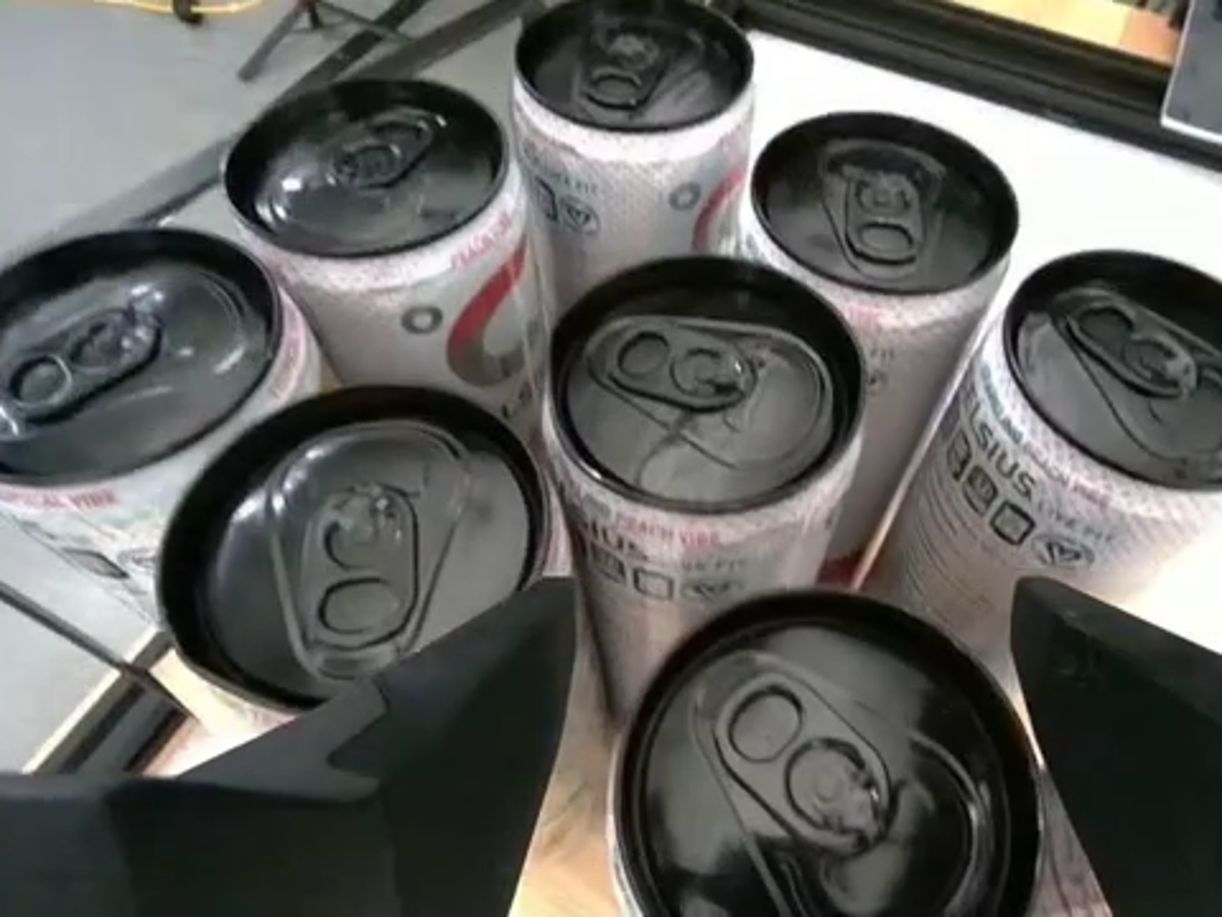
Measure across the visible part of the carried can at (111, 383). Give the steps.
Real size ≈ 5.6 cm
Edge pixels: (13, 519), (217, 239)
Apparent size = √((217 − 13)² + (519 − 239)²) = 346 px
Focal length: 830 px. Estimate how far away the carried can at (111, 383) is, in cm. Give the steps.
Depth = focal length × real size / apparent size = 830 × 5.6 / 346 = 13.4 cm
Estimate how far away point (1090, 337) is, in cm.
14.9
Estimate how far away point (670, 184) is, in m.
0.181
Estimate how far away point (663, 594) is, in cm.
14.6
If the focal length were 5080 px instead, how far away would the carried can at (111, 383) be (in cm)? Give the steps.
Depth = focal length × real size / apparent size = 5080 × 5.6 / 346 = 82.2 cm
